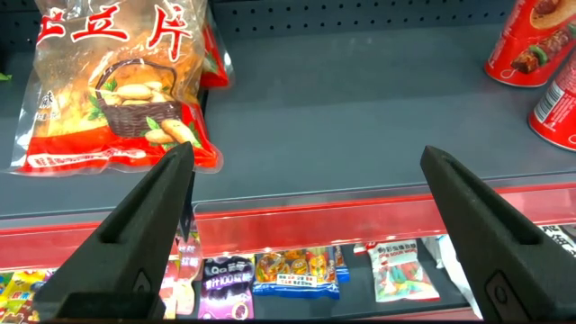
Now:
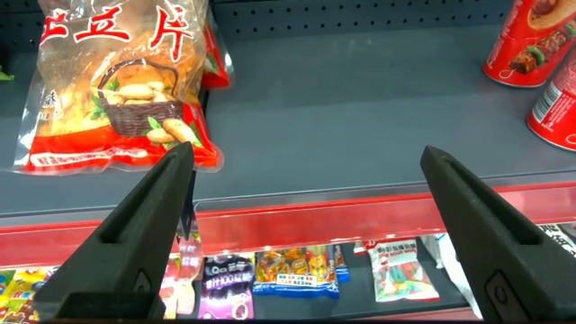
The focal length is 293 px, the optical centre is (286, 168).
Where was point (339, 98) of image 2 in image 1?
[339, 98]
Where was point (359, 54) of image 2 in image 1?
[359, 53]
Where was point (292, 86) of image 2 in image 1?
[292, 86]
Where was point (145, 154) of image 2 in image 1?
[143, 155]
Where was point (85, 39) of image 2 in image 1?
[83, 38]
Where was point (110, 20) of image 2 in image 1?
[107, 19]
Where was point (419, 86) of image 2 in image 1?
[420, 86]
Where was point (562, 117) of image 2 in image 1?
[565, 117]
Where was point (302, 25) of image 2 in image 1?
[302, 24]
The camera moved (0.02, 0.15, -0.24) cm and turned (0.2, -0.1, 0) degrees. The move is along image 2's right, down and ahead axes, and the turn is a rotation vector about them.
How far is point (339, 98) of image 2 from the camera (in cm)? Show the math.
Match in image 1: (339, 98)
Lens distortion: small
Corrected for the turn = (339, 98) rotated by (-0.2, 0.1, 0) degrees = (339, 99)
Shift in y = 99 - 98 = 1 px, too small to triangulate
Estimated depth ~ 32.1 cm
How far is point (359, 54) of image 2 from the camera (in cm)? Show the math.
Match in image 1: (359, 53)
Lens distortion: small
Corrected for the turn = (359, 53) rotated by (-0.2, 0.1, 0) degrees = (359, 54)
Shift in x = 359 - 359 = 0 px, too small to triangulate
Estimated depth ~ 38.4 cm
